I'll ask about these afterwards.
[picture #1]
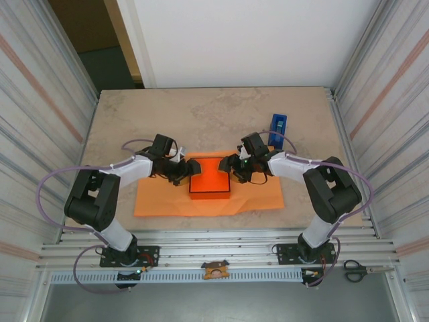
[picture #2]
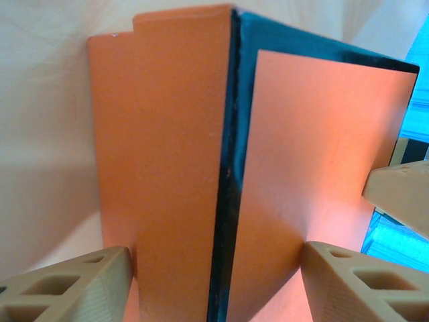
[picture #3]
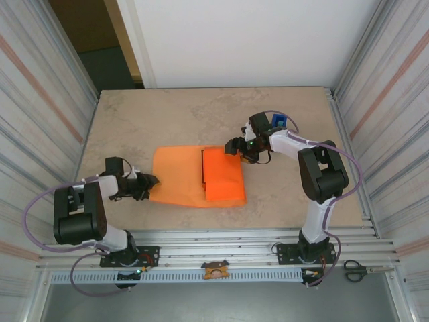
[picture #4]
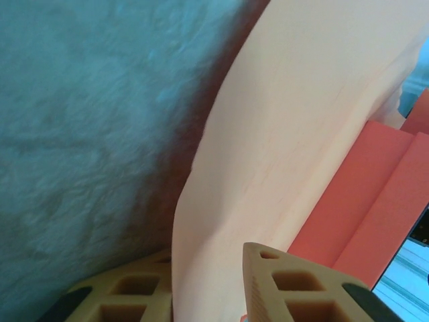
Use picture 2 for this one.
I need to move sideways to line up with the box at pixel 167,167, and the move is 1 centimetre to the left.
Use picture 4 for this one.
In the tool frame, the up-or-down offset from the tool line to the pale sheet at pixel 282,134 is 3 centimetres up.
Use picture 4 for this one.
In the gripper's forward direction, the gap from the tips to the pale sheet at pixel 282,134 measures 4 centimetres.
